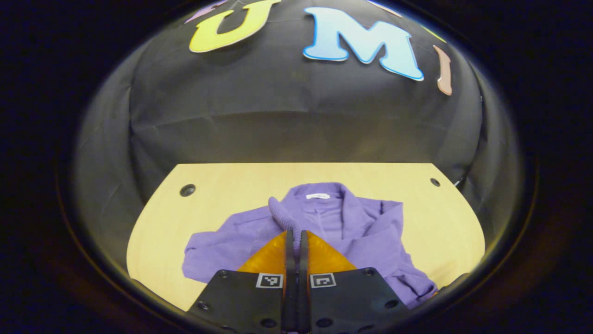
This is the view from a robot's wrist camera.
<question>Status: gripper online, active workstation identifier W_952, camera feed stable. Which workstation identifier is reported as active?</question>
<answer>The active workstation identifier is W_952.</answer>
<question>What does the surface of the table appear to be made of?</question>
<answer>It appears to be made of light-coloured wood or a wood-effect laminate.</answer>
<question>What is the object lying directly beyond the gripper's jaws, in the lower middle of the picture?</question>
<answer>It is a purple garment with a collar.</answer>
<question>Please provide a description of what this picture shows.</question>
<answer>A fisheye view shows a gripper with orange and black jaws in front of a purple garment on a pale wooden table, with large colourful letters on a dark backdrop behind it.</answer>
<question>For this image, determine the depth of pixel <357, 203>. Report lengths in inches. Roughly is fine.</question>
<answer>11</answer>
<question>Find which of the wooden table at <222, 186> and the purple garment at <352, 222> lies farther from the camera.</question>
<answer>wooden table</answer>
